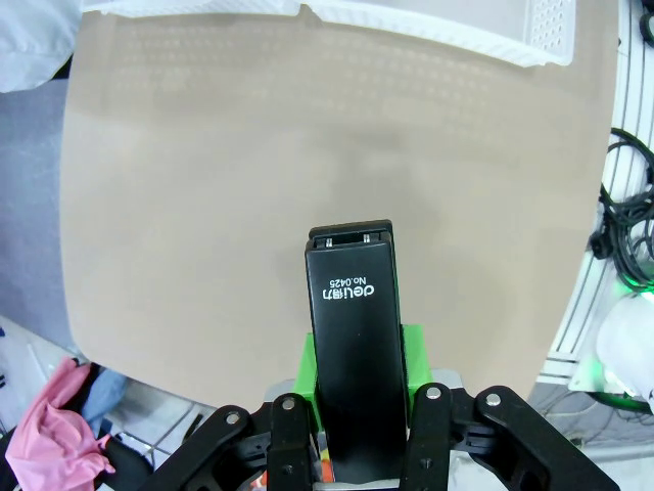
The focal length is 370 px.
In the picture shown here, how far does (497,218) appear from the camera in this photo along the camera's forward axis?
12.63 inches

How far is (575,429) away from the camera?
136.2cm

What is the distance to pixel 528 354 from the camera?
13.89 inches

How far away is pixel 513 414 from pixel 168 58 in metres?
0.39

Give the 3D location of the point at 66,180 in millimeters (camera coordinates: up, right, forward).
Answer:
(86, -316, 364)

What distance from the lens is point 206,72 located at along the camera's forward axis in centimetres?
31.5

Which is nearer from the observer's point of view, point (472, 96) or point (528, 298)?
point (472, 96)

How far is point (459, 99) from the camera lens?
0.974 ft

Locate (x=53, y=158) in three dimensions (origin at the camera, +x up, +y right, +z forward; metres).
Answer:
(0.438, -1.291, 1.361)

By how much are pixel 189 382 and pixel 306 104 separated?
34.4 centimetres

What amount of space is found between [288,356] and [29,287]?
2.03 meters

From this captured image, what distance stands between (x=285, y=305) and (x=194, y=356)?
5.38 inches

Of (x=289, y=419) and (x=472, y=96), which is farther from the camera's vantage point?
(x=472, y=96)

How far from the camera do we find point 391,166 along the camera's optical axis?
32.1 centimetres

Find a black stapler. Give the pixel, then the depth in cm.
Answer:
(353,349), 11.1 cm

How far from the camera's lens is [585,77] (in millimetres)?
270

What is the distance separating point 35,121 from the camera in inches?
52.22

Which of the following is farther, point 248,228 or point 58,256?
point 58,256
